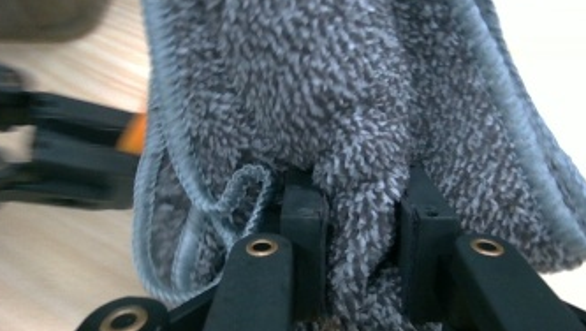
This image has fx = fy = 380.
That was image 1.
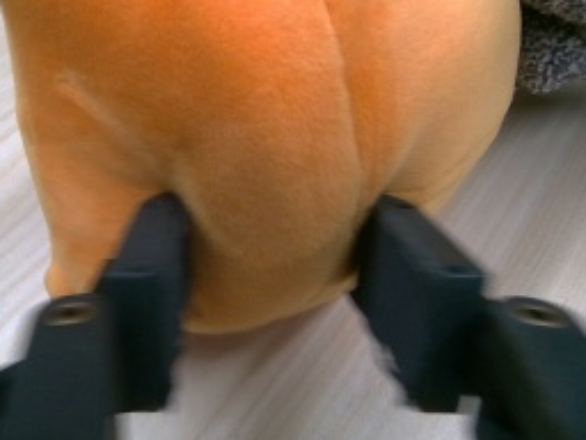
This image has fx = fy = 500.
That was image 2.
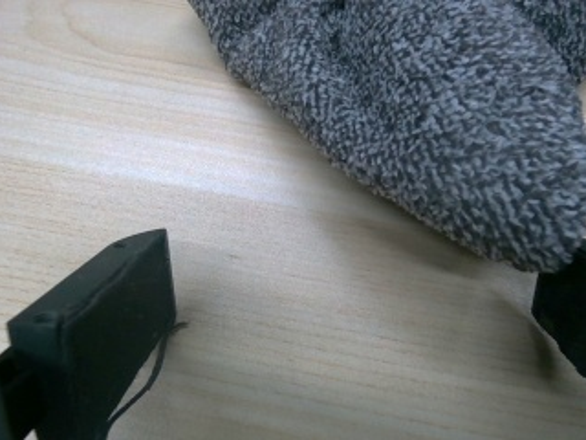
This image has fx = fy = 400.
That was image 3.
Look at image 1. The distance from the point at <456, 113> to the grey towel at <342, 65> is 3 centimeters.
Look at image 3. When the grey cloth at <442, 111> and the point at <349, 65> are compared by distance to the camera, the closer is the grey cloth at <442, 111>.
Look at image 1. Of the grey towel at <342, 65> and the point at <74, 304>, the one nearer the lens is the grey towel at <342, 65>.
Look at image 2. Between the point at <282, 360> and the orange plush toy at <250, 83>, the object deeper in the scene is the point at <282, 360>.
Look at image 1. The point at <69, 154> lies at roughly 11 centimeters from the camera.
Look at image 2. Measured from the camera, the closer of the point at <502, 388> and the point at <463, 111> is the point at <502, 388>.
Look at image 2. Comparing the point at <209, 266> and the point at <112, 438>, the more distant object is the point at <209, 266>.
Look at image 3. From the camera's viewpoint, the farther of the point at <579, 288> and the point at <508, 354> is the point at <508, 354>.
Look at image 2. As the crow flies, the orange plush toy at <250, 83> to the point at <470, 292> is 4 centimeters.
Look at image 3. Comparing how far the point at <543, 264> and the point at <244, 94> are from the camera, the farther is the point at <244, 94>.
